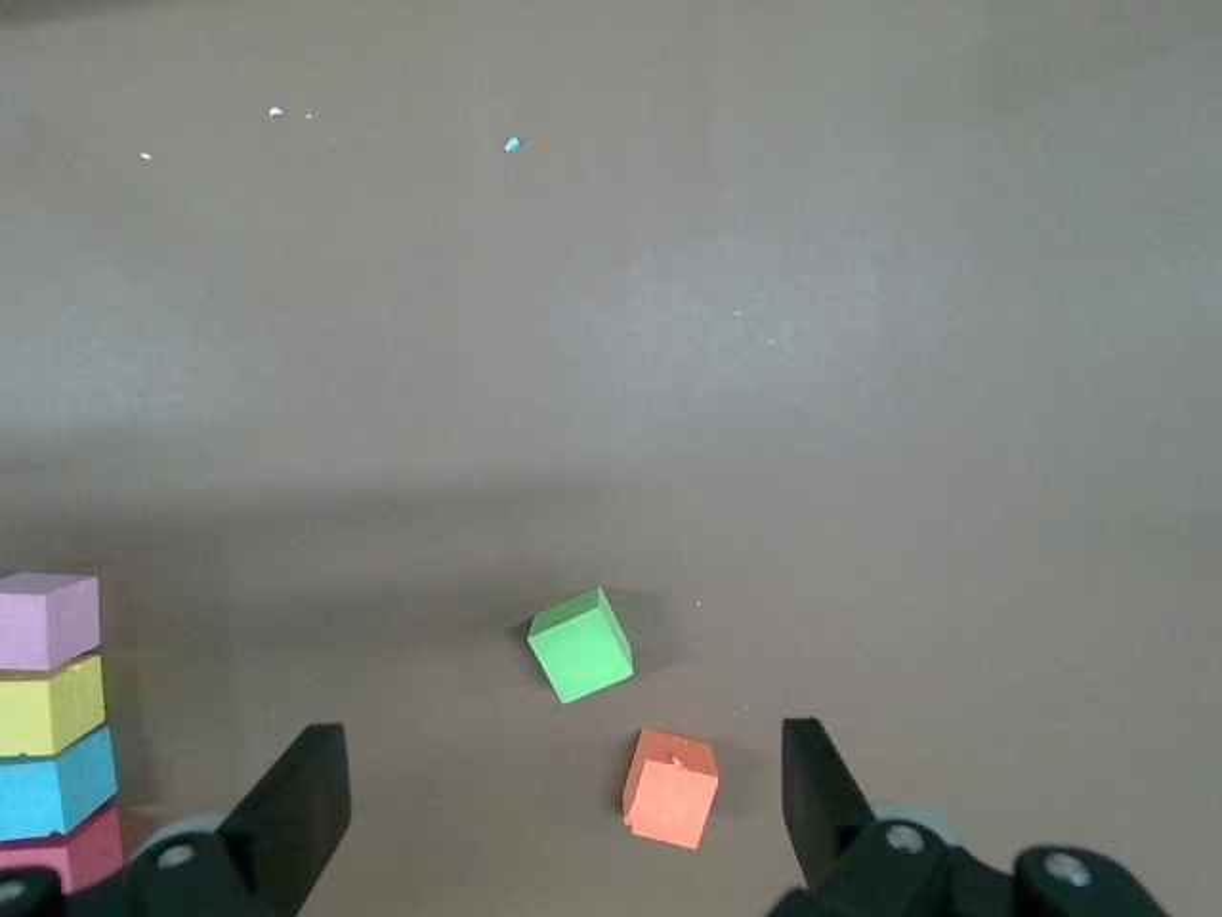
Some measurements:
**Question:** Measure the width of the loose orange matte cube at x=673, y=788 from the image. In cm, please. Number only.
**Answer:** 7.1

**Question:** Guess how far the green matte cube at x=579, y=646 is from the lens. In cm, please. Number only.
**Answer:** 55.8

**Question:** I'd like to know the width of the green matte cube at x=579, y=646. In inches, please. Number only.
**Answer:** 2.6

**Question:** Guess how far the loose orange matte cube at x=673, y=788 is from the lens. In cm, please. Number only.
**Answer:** 56.9

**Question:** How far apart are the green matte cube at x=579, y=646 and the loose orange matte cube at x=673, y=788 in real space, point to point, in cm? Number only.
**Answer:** 13.4

